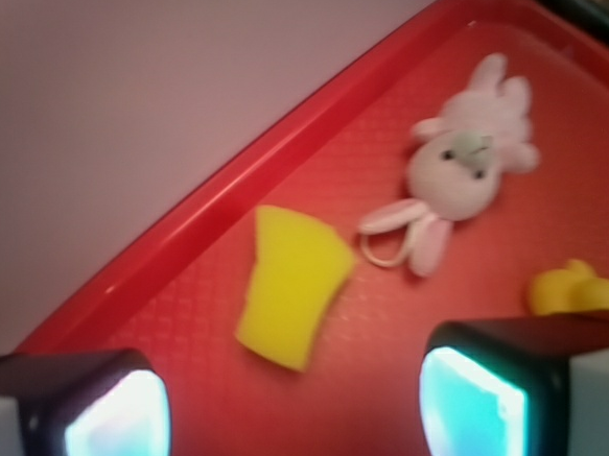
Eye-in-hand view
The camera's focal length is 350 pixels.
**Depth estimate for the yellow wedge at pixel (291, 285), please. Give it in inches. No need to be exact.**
5 in.

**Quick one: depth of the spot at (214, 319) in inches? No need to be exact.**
6 in.

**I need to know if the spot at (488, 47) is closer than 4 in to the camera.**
No.

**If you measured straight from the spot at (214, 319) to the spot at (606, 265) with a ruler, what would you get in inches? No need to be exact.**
7 in.

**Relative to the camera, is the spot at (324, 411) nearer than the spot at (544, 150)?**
Yes.

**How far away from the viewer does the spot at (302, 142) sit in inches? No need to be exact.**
7 in.

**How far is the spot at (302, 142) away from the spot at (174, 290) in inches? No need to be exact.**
4 in.

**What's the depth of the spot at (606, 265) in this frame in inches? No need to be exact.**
6 in.

